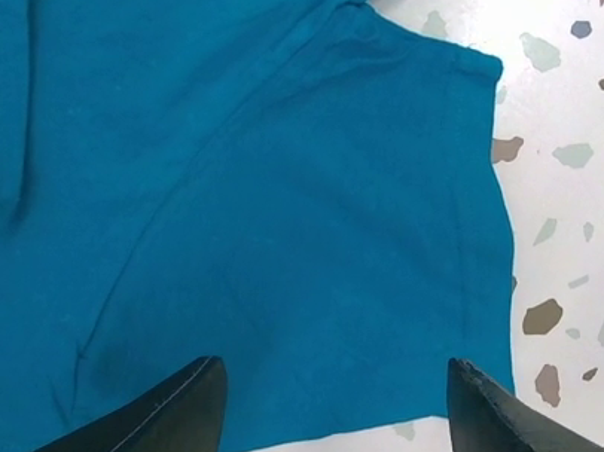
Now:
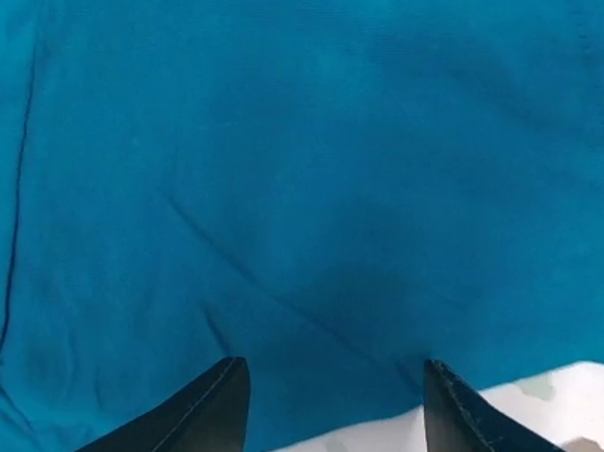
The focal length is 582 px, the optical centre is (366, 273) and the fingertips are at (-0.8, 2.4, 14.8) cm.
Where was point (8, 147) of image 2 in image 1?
[137, 225]
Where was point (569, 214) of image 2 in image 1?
[437, 325]
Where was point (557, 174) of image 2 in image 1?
[435, 302]
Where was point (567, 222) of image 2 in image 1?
[436, 329]
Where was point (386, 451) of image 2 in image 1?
out of view
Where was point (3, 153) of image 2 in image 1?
[133, 228]
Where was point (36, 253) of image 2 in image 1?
[128, 291]
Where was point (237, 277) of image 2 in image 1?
[248, 330]
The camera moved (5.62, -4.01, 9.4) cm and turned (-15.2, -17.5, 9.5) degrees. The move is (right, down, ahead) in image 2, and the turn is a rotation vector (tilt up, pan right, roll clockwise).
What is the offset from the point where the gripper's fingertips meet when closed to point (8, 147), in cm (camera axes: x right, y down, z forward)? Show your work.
Match in image 1: (137, 225)
Lens distortion: small
Without the rotation = (137, 225) rotated by (15.2, 17.5, -9.5) degrees = (302, 95)
Parallax in x = 302 - 8 = 294 px
Pixels from centre = 302 - 366 = -64 px
Depth = (focal length * move right - pixels from centre * move ahead) / parallax = (582 * 5.62 - (-64) * 9.4) / 294 = (3270.84 - (-601.6)) / 294 = 3872.44 / 294 = 13.2 cm
Right of the camera = (x - centre x) * depth / focal length = (8 - 366) * 13.2 / 582 = -8.1 cm
Down from the camera = (y - centre y) * depth / focal length = (147 - 273) * 13.2 / 582 = -2.9 cm
From the fingertips = (right, down, depth) - fingertips = (-8.1, -2.9, 13.2) - (-0.8, 2.4, 14.8) = (-7.3, -5.3, -1.6) cm
Between the fingers? no
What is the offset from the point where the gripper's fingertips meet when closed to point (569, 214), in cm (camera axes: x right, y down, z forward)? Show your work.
Match in image 1: (437, 325)
Lens distortion: small
Without the rotation = (437, 325) rotated by (15.2, 17.5, -9.5) degrees = (629, 136)
Parallax in y = 136 - 214 = -78 px
Pixels from centre = 136 - 273 = -137 px
Depth = (focal length * move down - pixels from centre * move ahead) / parallax = (582 * (-4.01) - (-137) * 9.4) / (-78) = (-2333.82 - (-1287.8)) / (-78) = -1046.02 / (-78) = 13.4 cm
Right of the camera = (x - centre x) * depth / focal length = (569 - 366) * 13.4 / 582 = 4.7 cm
Down from the camera = (y - centre y) * depth / focal length = (214 - 273) * 13.4 / 582 = -1.4 cm
From the fingertips = (right, down, depth) - fingertips = (4.7, -1.4, 13.4) - (-0.8, 2.4, 14.8) = (5.5, -3.8, -1.4) cm
Between the fingers? no
